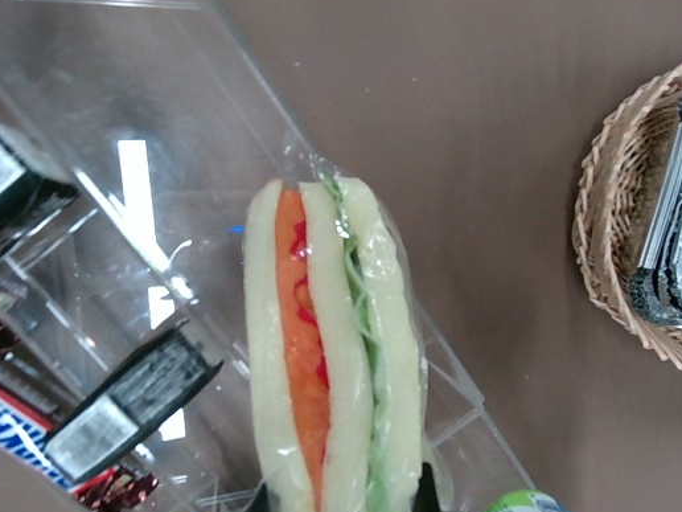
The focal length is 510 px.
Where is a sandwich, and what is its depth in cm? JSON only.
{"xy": [335, 355], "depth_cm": 13.8}
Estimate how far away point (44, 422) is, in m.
0.289
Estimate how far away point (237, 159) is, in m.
0.327
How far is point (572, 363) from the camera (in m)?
0.411
